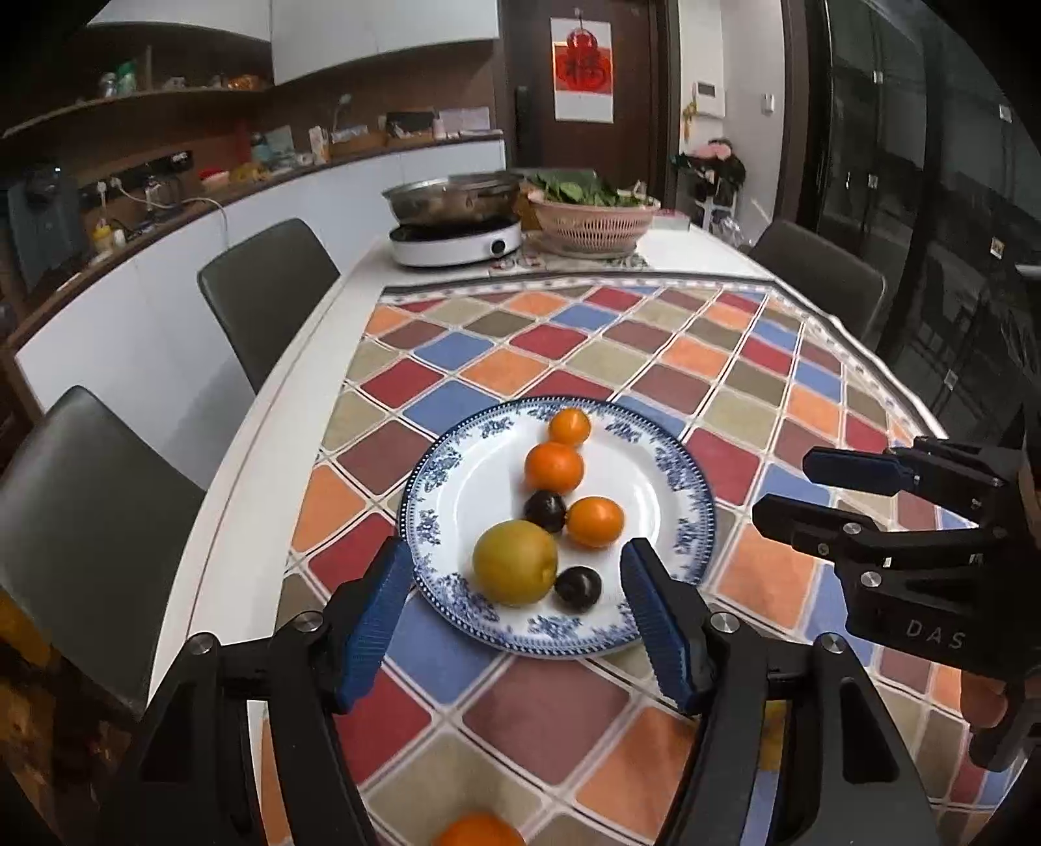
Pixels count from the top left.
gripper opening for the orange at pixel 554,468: 40 millimeters.
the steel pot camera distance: 547 millimeters.
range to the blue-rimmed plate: 292 millimeters.
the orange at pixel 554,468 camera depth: 262 millimeters.
